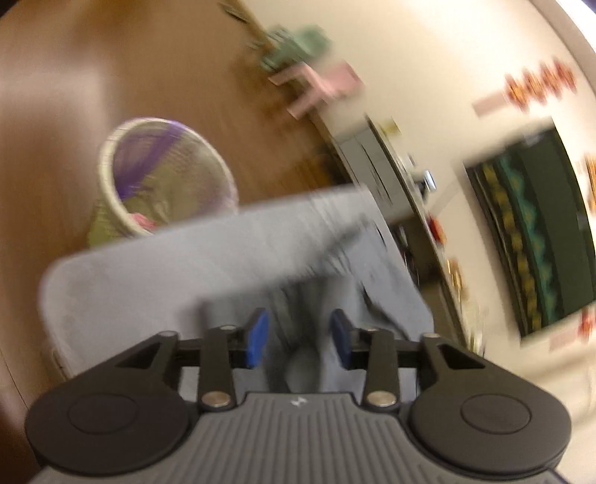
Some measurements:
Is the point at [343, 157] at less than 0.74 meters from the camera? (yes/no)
No.
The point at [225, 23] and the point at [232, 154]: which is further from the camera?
The point at [225, 23].
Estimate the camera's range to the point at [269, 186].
~1.38 meters.
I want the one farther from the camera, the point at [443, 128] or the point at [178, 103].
The point at [443, 128].
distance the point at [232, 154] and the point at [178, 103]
~0.38 meters.
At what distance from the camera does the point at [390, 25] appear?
~1.64 meters.
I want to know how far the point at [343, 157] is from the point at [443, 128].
~0.81 meters.
